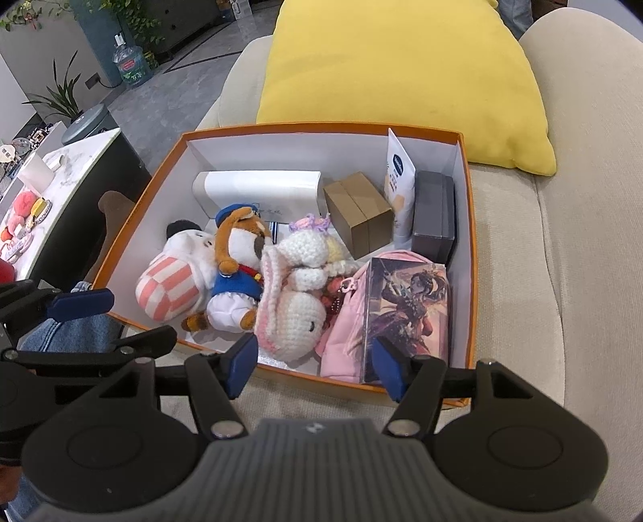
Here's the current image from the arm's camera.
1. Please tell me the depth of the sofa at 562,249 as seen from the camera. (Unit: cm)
27.1cm
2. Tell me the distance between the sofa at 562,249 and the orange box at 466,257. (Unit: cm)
21.0cm
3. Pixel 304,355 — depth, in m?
0.244m
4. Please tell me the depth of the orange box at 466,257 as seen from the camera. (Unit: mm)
189mm
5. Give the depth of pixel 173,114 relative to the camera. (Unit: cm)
138.9cm
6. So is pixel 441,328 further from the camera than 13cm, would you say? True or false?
true
